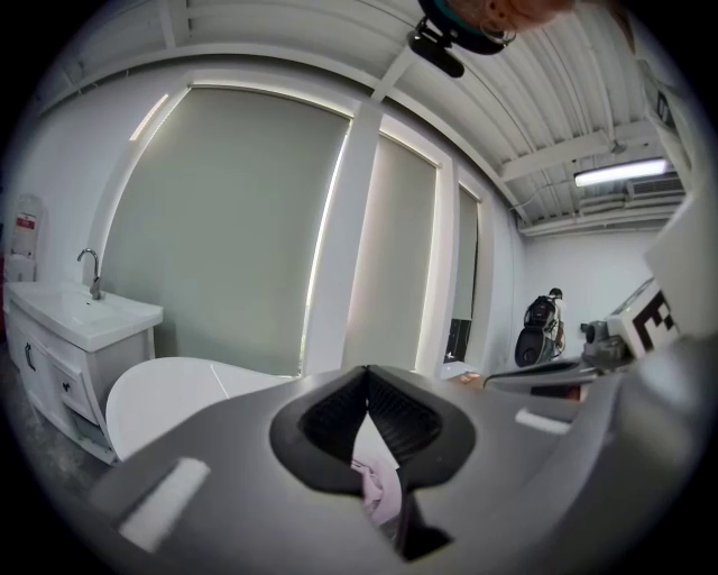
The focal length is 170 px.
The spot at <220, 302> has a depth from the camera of 77 cm.
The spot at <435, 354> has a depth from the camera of 124 cm.
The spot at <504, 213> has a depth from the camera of 184 cm.
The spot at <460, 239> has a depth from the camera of 168 cm.
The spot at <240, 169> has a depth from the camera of 77 cm.
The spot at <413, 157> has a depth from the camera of 134 cm.
